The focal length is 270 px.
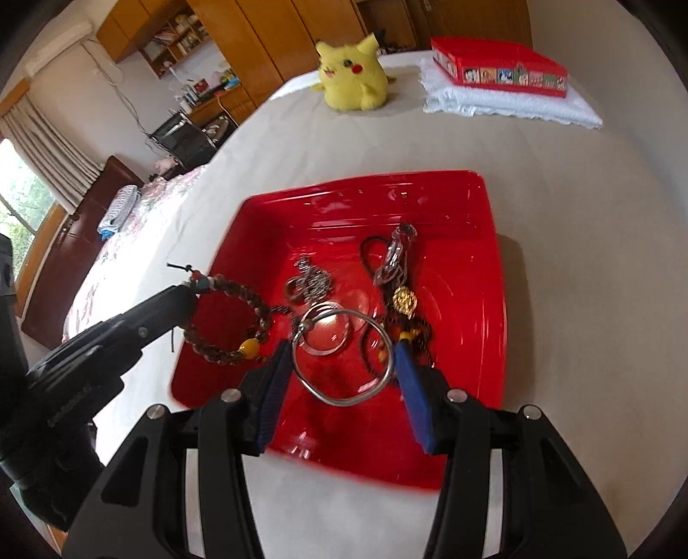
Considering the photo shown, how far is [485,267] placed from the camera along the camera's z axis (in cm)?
21.1

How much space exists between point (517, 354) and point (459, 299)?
70mm

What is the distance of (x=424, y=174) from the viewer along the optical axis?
205 mm

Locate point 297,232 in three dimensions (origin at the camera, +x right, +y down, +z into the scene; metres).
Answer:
(-0.056, -0.058, 0.307)

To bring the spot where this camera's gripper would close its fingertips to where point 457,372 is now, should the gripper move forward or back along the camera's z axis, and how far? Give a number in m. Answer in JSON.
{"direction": "forward", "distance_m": 0.053}

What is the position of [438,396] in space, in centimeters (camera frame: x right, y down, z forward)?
(3.2, 4.0, 8.0)

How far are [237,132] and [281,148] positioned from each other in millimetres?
296

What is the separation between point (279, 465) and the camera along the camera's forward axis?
0.616ft

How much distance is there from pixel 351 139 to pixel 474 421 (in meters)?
0.42

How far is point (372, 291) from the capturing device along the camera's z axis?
9.55 inches

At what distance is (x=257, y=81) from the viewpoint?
159.7cm

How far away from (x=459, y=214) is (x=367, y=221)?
0.10 m

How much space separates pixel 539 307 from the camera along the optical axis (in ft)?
0.58

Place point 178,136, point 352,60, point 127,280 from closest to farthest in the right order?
point 352,60 < point 127,280 < point 178,136

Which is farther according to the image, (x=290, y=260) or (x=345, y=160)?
(x=345, y=160)

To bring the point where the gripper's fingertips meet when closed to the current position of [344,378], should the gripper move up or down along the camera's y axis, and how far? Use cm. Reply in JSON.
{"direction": "down", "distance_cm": 4.5}

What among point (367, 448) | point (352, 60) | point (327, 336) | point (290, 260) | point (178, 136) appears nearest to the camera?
point (367, 448)

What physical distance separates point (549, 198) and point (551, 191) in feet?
0.04

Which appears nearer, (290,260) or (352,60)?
(290,260)

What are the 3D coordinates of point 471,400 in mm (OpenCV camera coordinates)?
(43, 40, 74)

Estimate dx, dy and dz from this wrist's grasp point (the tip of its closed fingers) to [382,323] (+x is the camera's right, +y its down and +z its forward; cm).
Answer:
(3.2, -0.1, 9.1)

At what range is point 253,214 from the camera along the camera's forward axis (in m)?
0.29

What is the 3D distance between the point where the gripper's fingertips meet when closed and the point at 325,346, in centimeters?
10.7

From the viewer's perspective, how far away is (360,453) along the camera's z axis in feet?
0.58

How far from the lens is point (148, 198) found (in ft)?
5.31

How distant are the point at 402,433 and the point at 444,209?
0.655ft
